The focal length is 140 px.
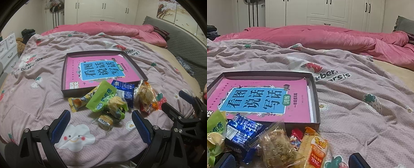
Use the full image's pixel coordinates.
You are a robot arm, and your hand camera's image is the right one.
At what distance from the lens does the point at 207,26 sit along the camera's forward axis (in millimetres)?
1635

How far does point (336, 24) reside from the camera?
8.429ft

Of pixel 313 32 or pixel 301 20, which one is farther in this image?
pixel 301 20

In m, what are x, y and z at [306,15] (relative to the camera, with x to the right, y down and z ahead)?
(-0.030, -1.368, 2.475)

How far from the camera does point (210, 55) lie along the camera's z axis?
0.606 meters

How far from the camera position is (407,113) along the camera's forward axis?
0.317m

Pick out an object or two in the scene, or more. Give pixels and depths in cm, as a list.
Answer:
- orange packet (312,157): 18.0 cm

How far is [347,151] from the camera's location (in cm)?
19.4

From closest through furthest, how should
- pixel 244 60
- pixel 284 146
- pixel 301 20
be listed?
pixel 284 146, pixel 244 60, pixel 301 20

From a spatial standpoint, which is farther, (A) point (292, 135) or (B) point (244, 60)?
(B) point (244, 60)

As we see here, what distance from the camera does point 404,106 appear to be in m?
0.345

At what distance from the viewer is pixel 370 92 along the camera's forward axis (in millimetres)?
382

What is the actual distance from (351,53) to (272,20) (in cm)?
231.1

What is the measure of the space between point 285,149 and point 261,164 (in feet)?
0.205

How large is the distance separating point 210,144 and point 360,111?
0.335 m

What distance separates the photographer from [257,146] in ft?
0.588

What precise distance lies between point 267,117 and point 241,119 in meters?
0.080

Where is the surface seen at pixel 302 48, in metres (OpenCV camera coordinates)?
(-0.035, -0.172, 0.659)
